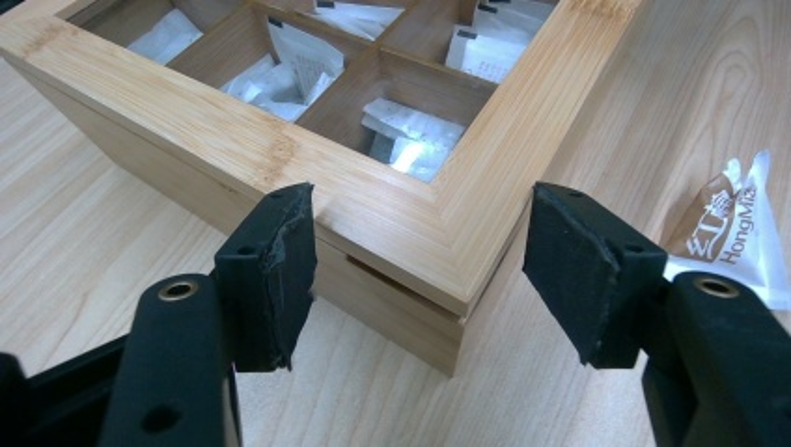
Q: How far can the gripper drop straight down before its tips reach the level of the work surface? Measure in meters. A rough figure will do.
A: about 0.08 metres
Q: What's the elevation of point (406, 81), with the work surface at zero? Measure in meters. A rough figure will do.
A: about 0.07 metres
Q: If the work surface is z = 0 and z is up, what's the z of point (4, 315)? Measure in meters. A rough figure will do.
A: about 0.00 metres
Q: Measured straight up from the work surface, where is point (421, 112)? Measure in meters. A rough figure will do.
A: about 0.05 metres
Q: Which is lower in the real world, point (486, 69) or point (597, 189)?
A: point (597, 189)
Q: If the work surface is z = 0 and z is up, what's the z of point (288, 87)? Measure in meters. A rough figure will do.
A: about 0.04 metres
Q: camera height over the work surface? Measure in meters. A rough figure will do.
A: about 0.18 metres
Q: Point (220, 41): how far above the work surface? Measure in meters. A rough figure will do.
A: about 0.07 metres
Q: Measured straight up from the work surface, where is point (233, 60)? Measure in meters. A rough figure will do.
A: about 0.06 metres
